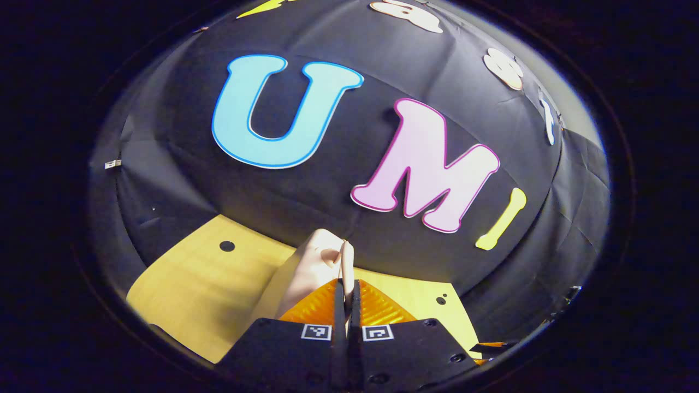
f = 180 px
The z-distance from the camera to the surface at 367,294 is eleven centimetres.
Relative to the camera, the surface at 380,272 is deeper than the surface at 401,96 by thirty-two centimetres.
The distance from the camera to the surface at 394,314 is eight centimetres.
